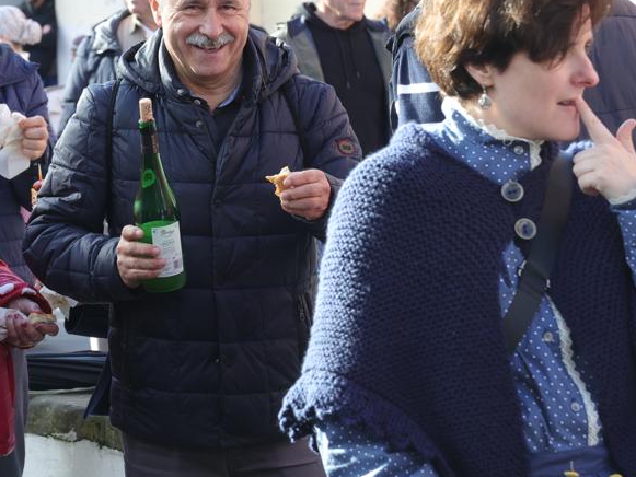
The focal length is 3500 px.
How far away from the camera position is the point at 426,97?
7.01 metres

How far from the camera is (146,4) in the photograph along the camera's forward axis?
16.0 meters

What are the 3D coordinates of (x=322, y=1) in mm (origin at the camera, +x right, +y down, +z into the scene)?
(22, -1190, 17567)

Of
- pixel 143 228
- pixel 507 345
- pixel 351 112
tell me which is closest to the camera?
pixel 507 345

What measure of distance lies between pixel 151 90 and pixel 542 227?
3.13 meters

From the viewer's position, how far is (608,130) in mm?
6070

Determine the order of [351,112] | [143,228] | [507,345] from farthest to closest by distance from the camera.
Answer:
[351,112]
[143,228]
[507,345]

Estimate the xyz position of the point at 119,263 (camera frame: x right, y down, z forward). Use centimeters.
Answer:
(-46, 6, 818)

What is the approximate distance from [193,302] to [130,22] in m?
7.29

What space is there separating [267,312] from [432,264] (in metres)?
2.90

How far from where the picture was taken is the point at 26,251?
29.1 feet

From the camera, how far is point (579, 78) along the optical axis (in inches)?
222

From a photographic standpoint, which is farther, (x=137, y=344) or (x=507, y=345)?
(x=137, y=344)

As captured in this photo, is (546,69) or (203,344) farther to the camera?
(203,344)

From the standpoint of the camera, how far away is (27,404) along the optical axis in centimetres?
1067

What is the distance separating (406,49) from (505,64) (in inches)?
67.0

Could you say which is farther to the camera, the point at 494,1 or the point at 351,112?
the point at 351,112

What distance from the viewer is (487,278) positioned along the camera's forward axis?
18.1 feet

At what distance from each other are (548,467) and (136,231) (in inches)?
108

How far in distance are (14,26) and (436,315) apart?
50.7ft

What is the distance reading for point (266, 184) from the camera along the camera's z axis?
8.46 m

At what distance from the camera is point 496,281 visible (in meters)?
5.52

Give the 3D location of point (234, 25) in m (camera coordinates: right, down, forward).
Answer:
(-0.20, -0.52, 8.61)
